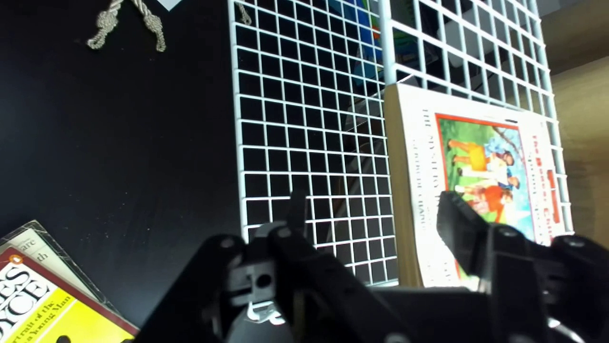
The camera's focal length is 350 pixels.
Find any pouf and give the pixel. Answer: not in frame
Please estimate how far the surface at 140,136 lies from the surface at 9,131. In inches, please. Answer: 5.3 inches
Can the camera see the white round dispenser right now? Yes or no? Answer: no
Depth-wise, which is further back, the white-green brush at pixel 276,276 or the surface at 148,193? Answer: not in this picture
